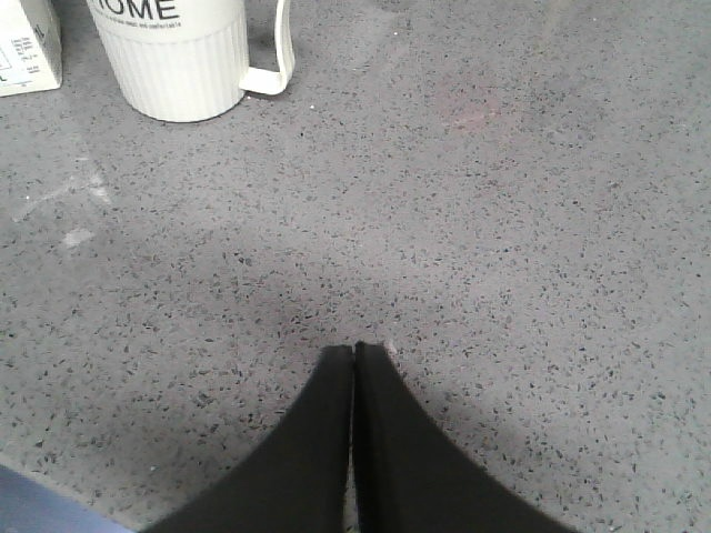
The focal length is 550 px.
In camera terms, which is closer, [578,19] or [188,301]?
[188,301]

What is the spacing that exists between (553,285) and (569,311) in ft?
0.049

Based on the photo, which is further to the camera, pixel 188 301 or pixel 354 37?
pixel 354 37

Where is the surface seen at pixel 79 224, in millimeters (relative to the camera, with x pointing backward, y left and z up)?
(-273, 135, 14)

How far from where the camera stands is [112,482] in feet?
0.683

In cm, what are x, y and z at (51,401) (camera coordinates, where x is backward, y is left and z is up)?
(-22.4, 12.2, -6.0)

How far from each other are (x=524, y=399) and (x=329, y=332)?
0.090m

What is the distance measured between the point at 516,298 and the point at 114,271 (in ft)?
0.633

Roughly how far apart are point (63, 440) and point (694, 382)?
271 millimetres

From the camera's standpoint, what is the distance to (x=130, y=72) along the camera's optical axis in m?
0.290

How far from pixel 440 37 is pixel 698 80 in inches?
7.04

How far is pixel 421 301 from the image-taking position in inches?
10.36

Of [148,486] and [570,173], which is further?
[570,173]

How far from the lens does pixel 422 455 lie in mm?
71

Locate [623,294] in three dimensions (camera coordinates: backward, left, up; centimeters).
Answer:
(-27.4, -13.5, -2.0)

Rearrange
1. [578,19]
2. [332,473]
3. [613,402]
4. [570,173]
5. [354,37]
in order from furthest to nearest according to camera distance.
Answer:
[578,19] → [354,37] → [570,173] → [613,402] → [332,473]

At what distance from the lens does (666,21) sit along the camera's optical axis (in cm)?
41.7

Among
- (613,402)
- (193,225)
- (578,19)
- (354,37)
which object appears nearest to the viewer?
(613,402)

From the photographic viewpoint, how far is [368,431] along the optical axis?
0.080 m

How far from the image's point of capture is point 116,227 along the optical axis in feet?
0.899

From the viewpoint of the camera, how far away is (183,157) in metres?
0.303

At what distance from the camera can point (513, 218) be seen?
11.68 inches

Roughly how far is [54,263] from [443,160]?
210 millimetres
